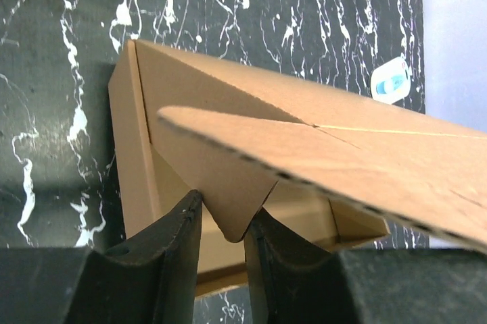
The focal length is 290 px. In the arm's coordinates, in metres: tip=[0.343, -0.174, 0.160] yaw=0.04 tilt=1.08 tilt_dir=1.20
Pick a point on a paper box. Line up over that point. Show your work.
Paper box: pixel (164, 77)
Spot straight below the gripper: (126, 192)
Offset right in the picture ≈ -0.018 m (as if seen from straight overhead; perspective puts the point's pixel right of the landing spot)
Offset up in the picture ≈ 0.069 m
Picture right, in the arm's axes = (cos(yaw), sin(yaw)) = (cos(0.04), sin(0.04)) = (0.999, 0.040)
Picture up, in the arm's axes = (-sin(yaw), cos(yaw)) = (-0.040, 0.999)
Move = offset right × picture right + offset up × picture up = -0.018 × (0.999, 0.040) + 0.069 × (-0.040, 0.999) = (-0.021, 0.068) m
New position = tip + move = (0.343, -0.174) + (-0.021, 0.068) = (0.322, -0.106) m
Length of the move = √((-0.021)² + 0.068²) = 0.071 m
Lined up before the move (within 0.02 m)? 0.071 ≥ 0.02, so no
